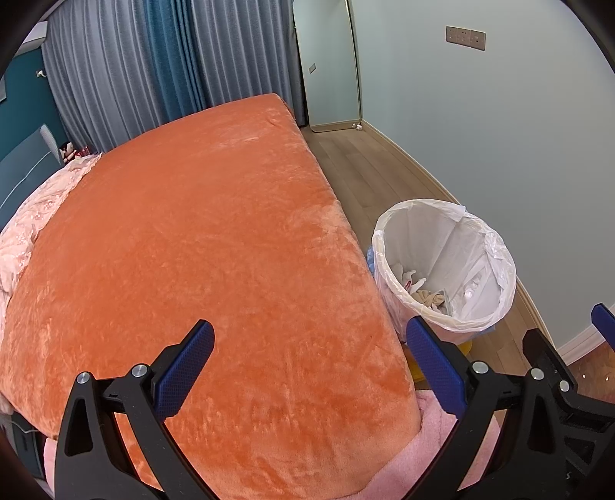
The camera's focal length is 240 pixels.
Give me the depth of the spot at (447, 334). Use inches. 10.0 in
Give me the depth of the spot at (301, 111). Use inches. 72.9 in
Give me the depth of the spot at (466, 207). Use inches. 40.0 in
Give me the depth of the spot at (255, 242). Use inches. 16.0 in
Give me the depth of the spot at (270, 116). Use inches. 35.3 in
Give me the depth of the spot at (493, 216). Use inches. 33.1 in
